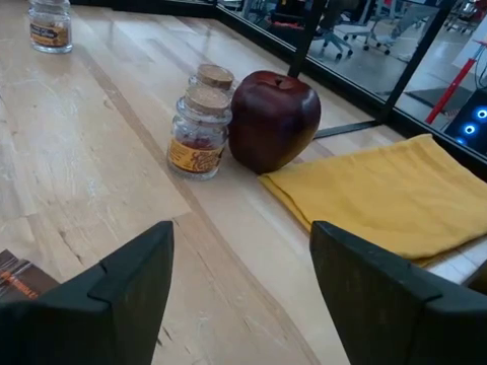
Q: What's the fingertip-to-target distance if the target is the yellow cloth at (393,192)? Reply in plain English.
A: The gap between the jaw tips and the yellow cloth at (393,192) is about 226 millimetres.
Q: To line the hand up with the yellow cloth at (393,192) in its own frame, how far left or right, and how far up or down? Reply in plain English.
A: To line the gripper up with the yellow cloth at (393,192) in its own frame, it should move 143 millimetres right and 53 millimetres down.
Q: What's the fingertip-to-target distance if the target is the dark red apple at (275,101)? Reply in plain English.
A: The gap between the jaw tips and the dark red apple at (275,101) is about 140 millimetres.
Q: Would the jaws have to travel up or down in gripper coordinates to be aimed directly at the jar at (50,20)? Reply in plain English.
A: In the tool frame, pointing straight at the jar at (50,20) requires the gripper to move up.
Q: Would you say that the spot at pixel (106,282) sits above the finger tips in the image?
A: No.
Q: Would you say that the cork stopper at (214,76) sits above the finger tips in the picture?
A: Yes.
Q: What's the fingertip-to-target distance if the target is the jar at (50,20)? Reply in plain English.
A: The gap between the jaw tips and the jar at (50,20) is about 349 millimetres.
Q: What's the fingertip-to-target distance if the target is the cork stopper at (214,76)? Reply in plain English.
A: The gap between the jaw tips and the cork stopper at (214,76) is about 175 millimetres.
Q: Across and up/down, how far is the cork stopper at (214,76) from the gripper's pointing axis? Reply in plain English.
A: In gripper coordinates, pointing the fingers straight at the cork stopper at (214,76) calls for a shift of 12 millimetres left and 42 millimetres up.
